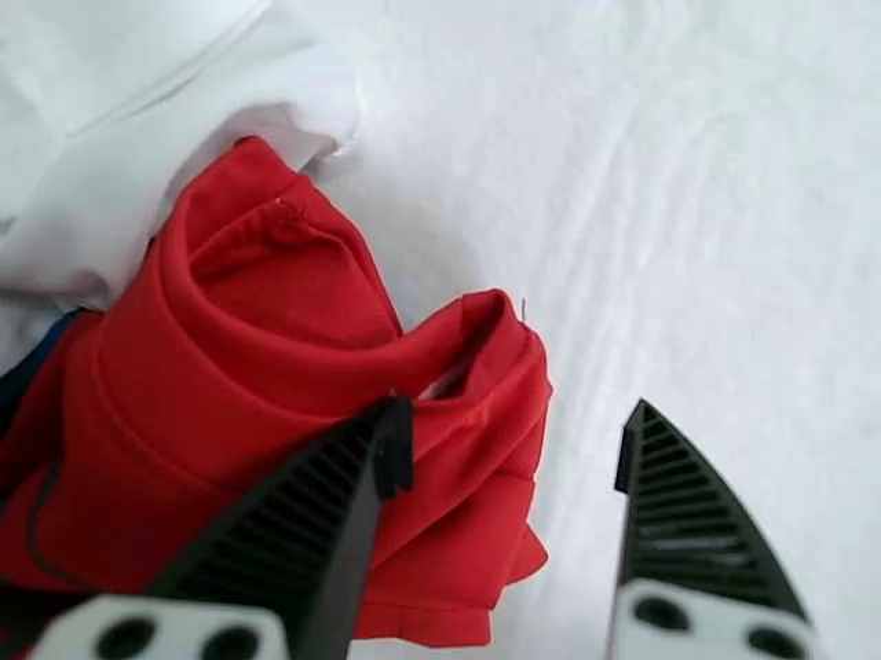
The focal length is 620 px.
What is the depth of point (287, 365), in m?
0.111
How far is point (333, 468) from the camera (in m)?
0.106
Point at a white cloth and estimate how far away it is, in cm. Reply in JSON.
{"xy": [138, 112], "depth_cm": 12.9}
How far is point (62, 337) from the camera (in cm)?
14.7
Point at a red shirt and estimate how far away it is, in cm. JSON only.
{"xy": [274, 399], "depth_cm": 11.4}
